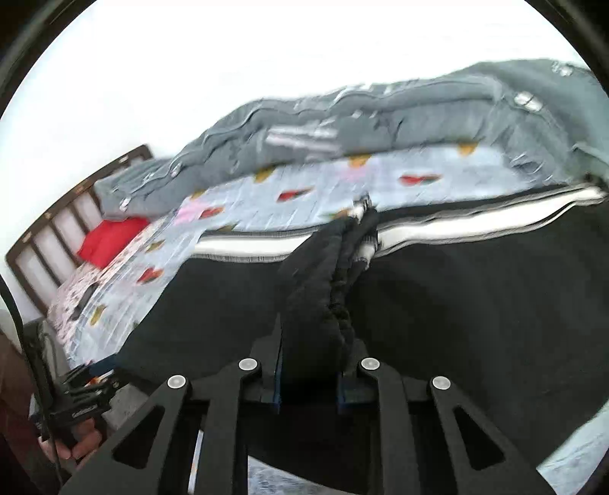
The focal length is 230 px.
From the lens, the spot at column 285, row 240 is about 27.0 centimeters away.
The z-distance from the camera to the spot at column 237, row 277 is 24.8 centimeters.
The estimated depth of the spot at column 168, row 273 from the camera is 36.3 centimeters.
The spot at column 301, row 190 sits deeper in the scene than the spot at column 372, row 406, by 40.5 centimeters.
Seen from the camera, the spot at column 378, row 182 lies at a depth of 40.1 centimeters.
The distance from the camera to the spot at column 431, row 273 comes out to 18.4 centimeters.
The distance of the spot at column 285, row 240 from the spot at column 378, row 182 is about 23.4 centimeters.
